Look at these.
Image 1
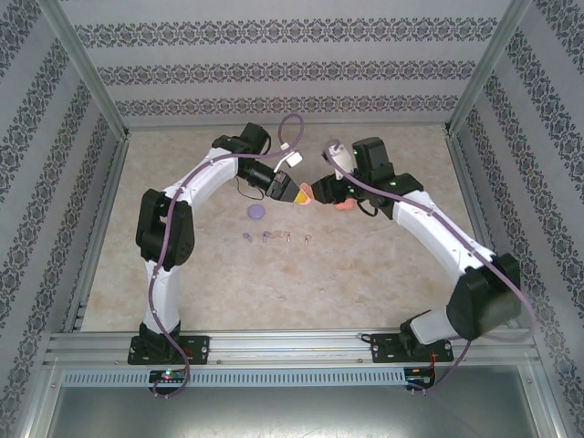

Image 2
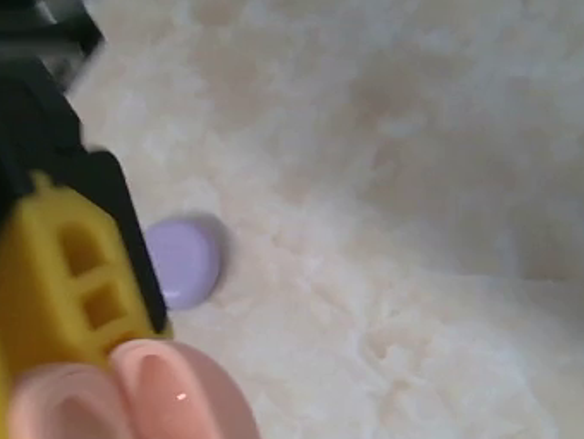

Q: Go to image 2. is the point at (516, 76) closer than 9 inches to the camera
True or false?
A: false
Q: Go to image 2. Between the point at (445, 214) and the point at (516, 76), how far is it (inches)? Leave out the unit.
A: 3.5
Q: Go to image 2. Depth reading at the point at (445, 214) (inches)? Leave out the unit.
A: 13.4
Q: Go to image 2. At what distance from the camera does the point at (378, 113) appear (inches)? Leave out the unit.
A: 14.9
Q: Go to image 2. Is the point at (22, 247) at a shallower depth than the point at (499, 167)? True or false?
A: true
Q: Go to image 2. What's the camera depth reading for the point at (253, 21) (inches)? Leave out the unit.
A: 17.0
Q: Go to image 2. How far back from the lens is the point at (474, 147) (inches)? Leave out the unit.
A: 13.9
